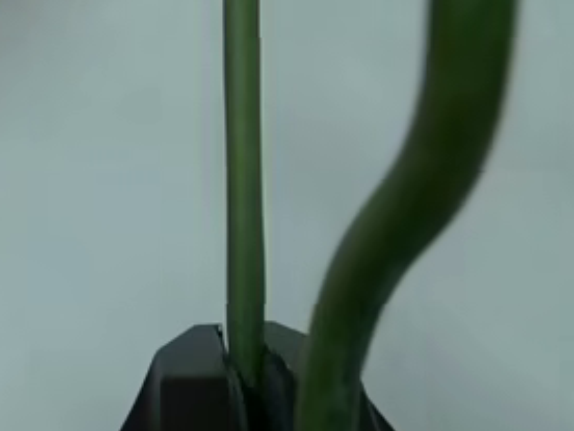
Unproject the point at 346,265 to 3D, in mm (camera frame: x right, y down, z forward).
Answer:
(4, 4, 61)

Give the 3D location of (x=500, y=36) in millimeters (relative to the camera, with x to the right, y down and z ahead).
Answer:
(13, -11, 53)

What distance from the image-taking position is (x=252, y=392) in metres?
0.079

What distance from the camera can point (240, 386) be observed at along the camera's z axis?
76 millimetres

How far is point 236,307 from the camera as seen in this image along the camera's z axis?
8.8cm

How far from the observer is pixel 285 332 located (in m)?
0.085

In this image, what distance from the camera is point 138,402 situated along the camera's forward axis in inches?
2.98

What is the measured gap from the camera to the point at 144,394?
76mm

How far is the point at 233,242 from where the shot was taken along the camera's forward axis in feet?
0.294

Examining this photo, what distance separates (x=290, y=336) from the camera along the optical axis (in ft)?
0.278

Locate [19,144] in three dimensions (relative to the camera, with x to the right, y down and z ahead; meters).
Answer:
(-0.050, -0.013, 0.150)

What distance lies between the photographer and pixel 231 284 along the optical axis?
0.292ft
